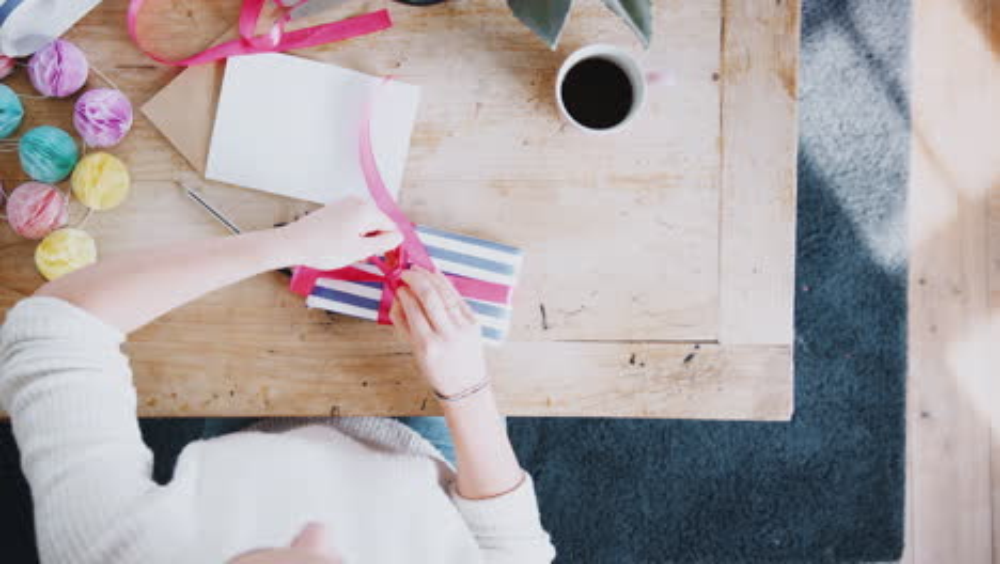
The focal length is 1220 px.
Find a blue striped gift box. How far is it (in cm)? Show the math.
Pixel: (449, 263)
Opposite edges: (306, 300), (520, 268)
Apparent size = √((520 - 306)² + (300 - 268)²) = 216 px
True size ≈ 20.0 cm
Distance from the camera = focal length · true size / apparent size = 1220 · 20.0 / 216 = 113.0 cm
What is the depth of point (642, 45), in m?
1.136
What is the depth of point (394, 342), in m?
1.148
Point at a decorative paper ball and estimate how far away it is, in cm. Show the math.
Pixel: (65, 253)
Opposite edges: (35, 265), (92, 240)
Apparent size = √((92 - 35)² + (265 - 240)²) = 62 px
True size ≈ 5.8 cm
Distance from the camera = focal length · true size / apparent size = 1220 · 5.8 / 62 = 114.1 cm
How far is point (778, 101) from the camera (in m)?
1.146
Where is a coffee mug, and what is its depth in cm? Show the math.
Pixel: (599, 88)
Opposite edges: (556, 101), (644, 75)
Apparent size = √((644 - 556)² + (101 - 75)²) = 92 px
True size ≈ 8.4 cm
Distance from the camera = focal length · true size / apparent size = 1220 · 8.4 / 92 = 111.4 cm
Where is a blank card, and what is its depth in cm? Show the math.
Pixel: (306, 127)
Opposite edges: (216, 124), (411, 131)
Apparent size = √((411 - 216)² + (131 - 124)²) = 195 px
True size ≈ 18.3 cm
Distance from the camera = focal length · true size / apparent size = 1220 · 18.3 / 195 = 114.5 cm
